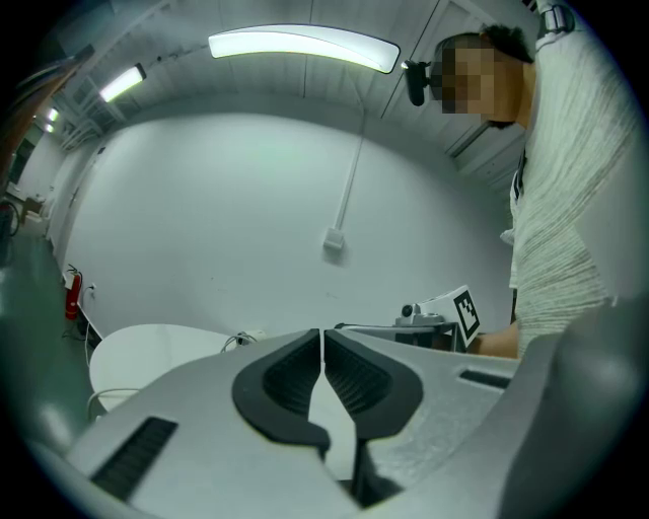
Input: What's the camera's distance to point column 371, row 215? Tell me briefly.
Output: 81.4 centimeters from the camera.
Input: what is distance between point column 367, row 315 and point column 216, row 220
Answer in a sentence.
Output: That's roughly 91.7 centimeters.
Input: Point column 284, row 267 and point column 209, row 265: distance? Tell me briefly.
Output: Around 38.3 centimeters.
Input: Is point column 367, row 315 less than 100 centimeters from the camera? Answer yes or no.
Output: yes
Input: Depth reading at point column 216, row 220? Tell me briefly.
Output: Somewhere near 69.9 centimeters.
